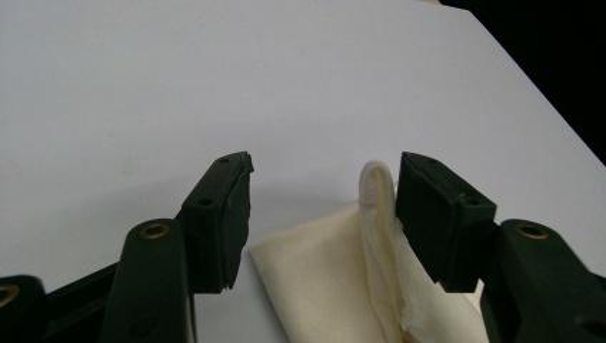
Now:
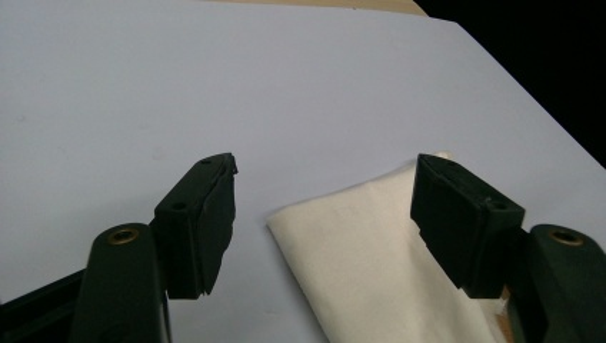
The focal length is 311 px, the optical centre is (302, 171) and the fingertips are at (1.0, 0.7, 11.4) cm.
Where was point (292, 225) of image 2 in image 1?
[276, 256]
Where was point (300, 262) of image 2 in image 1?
[284, 300]
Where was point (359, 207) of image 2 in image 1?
[347, 230]
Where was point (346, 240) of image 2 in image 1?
[333, 271]
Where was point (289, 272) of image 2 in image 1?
[271, 310]
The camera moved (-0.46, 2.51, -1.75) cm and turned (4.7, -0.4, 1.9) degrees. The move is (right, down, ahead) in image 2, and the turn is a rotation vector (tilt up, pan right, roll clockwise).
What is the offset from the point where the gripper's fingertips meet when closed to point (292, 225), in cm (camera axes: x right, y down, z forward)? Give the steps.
Same point in image 1: (276, 256)
Lens distortion: small
Without the rotation = (276, 256) rotated by (-4.7, 0.4, -1.9) degrees = (281, 285)
Disparity in y = 285 - 225 = 60 px
Pixels from centre = 285 - 171 = 114 px
Depth = (focal length * move down - pixels from centre * move ahead) / disparity = (311 * 2.51 - 114 * (-1.75)) / 60 = (780.61 - (-199.5)) / 60 = 980.11 / 60 = 16.3 cm
Right of the camera = (x - centre x) * depth / focal length = (292 - 302) * 16.3 / 311 = -0.5 cm
Down from the camera = (y - centre y) * depth / focal length = (225 - 171) * 16.3 / 311 = 2.8 cm
Offset = (right, down, depth) - fingertips = (-0.5, 2.8, 16.3) - (1.0, 0.7, 11.4) = (-1.5, 2.1, 4.9) cm
Would closing now pinch that exact spot? no
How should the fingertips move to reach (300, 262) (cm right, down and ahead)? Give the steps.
Same point in image 1: (284, 300)
Lens distortion: small
Without the rotation = (284, 300) rotated by (-4.7, 0.4, -1.9) degrees = (290, 331)
Disparity in y = 331 - 262 = 69 px
Pixels from centre = 331 - 171 = 160 px
Depth = (focal length * move down - pixels from centre * move ahead) / disparity = (311 * 2.51 - 160 * (-1.75)) / 69 = (780.61 - (-280)) / 69 = 1060.61 / 69 = 15.4 cm
Right of the camera = (x - centre x) * depth / focal length = (300 - 302) * 15.4 / 311 = -0.1 cm
Down from the camera = (y - centre y) * depth / focal length = (262 - 171) * 15.4 / 311 = 4.5 cm
Offset = (right, down, depth) - fingertips = (-0.1, 4.5, 15.4) - (1.0, 0.7, 11.4) = (-1.1, 3.8, 4.0) cm
Would closing now pinch that exact spot? no
